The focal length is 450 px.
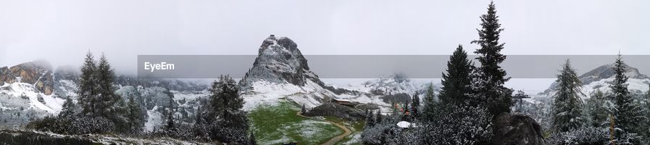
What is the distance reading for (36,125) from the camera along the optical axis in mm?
37385

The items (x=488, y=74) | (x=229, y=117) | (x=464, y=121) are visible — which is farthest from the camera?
(x=229, y=117)

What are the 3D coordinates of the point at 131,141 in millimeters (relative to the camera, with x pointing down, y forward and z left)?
(5454, 33788, 15237)

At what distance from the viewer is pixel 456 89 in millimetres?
57809

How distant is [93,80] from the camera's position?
55.2 meters

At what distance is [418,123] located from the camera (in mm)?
48536

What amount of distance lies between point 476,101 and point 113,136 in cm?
3382

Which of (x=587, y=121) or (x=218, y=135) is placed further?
(x=587, y=121)

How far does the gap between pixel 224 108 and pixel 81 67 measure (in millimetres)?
20374

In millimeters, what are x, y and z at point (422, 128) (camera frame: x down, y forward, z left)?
(5216, 42987, -8986)

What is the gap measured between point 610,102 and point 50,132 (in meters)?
63.0

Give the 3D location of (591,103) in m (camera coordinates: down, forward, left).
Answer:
(4.73, 73.37, -40.46)

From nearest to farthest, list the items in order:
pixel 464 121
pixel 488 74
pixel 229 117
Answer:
pixel 464 121 → pixel 488 74 → pixel 229 117

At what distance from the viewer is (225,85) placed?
205 ft

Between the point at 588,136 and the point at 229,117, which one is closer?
the point at 588,136

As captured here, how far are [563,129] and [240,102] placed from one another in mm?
46535

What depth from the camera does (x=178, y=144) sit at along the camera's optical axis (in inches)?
1463

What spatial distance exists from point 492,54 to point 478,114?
9.45m

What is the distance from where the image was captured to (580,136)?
5158cm

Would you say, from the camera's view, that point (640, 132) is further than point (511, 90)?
Yes

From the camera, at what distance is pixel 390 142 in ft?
155

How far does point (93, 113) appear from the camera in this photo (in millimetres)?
54850

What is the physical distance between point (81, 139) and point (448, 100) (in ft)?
150
